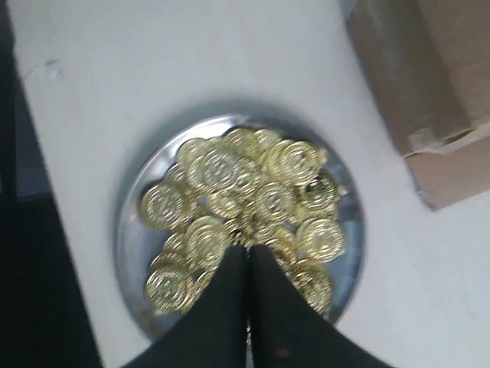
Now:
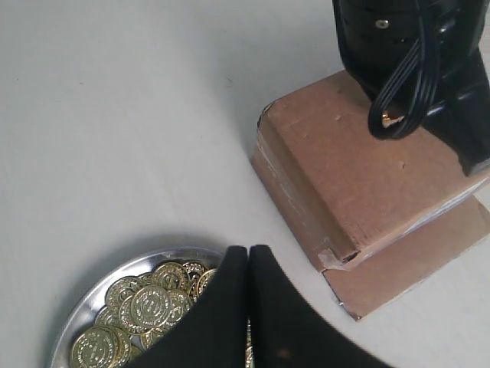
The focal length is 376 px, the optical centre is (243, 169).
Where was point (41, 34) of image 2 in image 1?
out of view
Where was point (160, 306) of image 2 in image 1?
[228, 171]
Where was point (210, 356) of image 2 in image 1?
on the gripper
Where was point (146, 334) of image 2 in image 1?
[213, 196]
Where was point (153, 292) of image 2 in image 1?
[222, 156]
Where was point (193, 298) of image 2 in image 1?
[261, 168]
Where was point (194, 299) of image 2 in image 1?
[264, 168]
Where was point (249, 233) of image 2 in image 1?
[330, 108]
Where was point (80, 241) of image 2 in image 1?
[148, 96]
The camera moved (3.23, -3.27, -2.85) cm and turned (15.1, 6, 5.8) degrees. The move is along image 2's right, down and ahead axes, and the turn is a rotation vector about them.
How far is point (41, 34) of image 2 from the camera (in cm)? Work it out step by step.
Match in image 1: out of view, so can't triangulate
Estimated depth: about 43.9 cm
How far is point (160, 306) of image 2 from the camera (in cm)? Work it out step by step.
Match in image 1: (228, 171)
Lens distortion: small
Without the rotation = (228, 171) rotated by (-15.1, -6, -5.8) degrees = (192, 277)
Parallax in x = 192 - 160 = 32 px
Pixels from centre = 192 - 243 = -51 px
Depth = (focal length * move right - pixels from centre * move ahead) / parallax = (376 * 3.23 - (-51) * (-2.85)) / 32 = (1214.48 - 145.35) / 32 = 1069.13 / 32 = 33.4 cm
